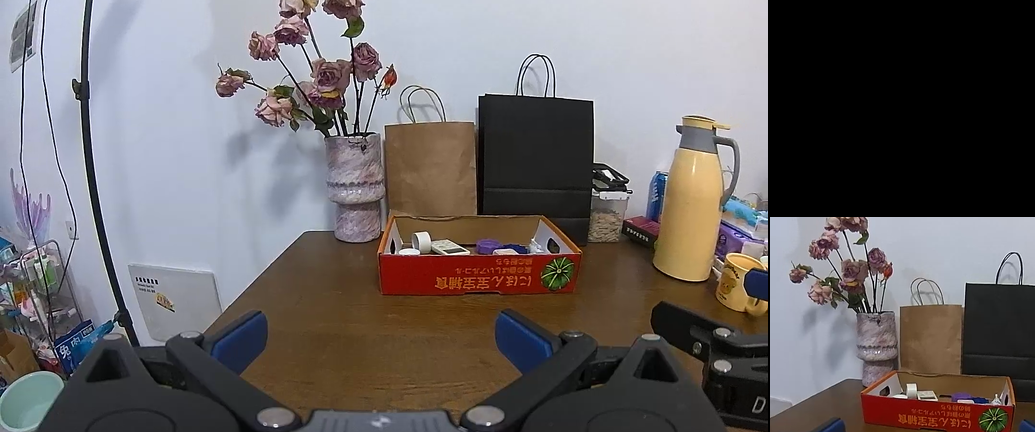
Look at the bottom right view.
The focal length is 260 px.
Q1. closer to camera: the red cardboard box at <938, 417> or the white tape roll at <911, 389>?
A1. the red cardboard box

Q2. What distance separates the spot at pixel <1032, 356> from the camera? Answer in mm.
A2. ~665 mm

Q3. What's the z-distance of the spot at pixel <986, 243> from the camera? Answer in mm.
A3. ~802 mm

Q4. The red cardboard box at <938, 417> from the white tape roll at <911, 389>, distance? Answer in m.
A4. ~0.195 m

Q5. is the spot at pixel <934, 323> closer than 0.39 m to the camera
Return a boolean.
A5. false

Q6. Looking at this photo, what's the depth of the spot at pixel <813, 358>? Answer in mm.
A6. ~1069 mm

